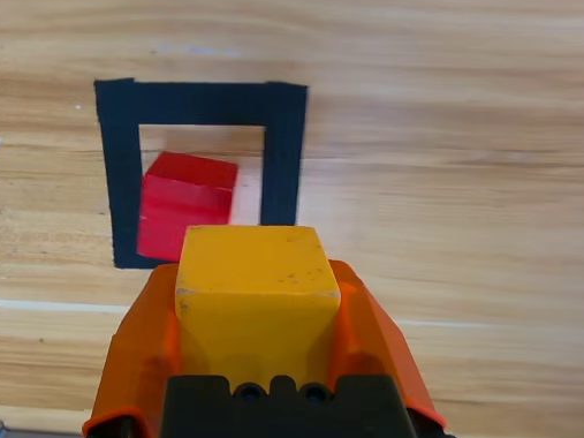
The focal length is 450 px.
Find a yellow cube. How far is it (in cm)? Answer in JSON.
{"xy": [256, 287], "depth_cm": 11.5}
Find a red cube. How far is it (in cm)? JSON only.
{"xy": [187, 189], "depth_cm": 19.5}
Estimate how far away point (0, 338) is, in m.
0.29
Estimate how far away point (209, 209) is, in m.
0.20
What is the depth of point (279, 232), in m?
0.14
